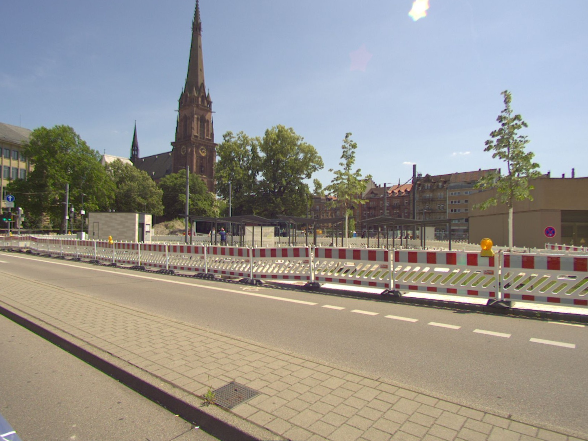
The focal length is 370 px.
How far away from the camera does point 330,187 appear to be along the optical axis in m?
16.8

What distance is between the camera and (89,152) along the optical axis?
6722cm

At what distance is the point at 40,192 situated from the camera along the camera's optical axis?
64031 mm

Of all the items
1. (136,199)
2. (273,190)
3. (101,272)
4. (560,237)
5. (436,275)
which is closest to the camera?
(101,272)

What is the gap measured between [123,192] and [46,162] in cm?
1442

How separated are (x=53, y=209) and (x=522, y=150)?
7713 centimetres

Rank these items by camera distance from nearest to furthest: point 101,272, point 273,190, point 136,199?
1. point 101,272
2. point 273,190
3. point 136,199

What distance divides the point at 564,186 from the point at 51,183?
6910cm

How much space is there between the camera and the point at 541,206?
67.9 feet

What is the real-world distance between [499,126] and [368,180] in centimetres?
581

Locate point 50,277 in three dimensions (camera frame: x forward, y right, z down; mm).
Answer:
(10955, -7592, 1722)

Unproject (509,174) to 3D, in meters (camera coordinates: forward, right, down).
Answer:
(12.40, 6.95, -1.46)

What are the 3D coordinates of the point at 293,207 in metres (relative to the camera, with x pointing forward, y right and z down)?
(62.91, -0.12, -2.11)

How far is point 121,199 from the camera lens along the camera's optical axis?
239 ft

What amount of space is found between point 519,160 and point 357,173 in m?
6.01

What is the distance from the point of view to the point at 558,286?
13.4 metres

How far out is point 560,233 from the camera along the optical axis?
2044cm

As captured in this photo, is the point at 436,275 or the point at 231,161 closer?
the point at 436,275

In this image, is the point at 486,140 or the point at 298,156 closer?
the point at 486,140

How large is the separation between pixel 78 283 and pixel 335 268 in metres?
11.4

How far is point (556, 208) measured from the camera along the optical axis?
20624 mm

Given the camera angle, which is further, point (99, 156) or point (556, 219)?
point (99, 156)

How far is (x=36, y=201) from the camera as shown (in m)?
62.0
